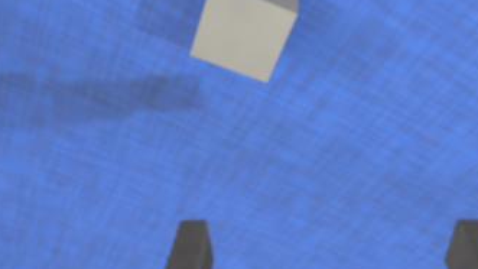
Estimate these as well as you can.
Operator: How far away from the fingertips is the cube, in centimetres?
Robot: 8.7
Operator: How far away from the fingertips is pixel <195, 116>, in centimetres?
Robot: 13.2
